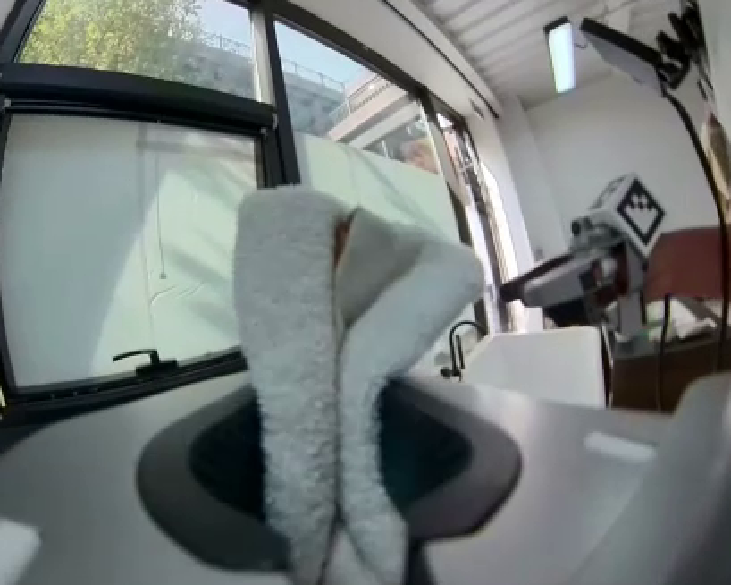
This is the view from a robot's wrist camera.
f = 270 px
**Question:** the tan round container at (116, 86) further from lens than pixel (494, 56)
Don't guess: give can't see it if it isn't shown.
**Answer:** can't see it

**Question:** Which is the more distant of the fluffy white terry cloth at (310, 321) and pixel (381, 22)? Answer in a sentence. Don't guess: give can't see it if it isn't shown.
**Answer:** Pixel (381, 22), it's more distant.

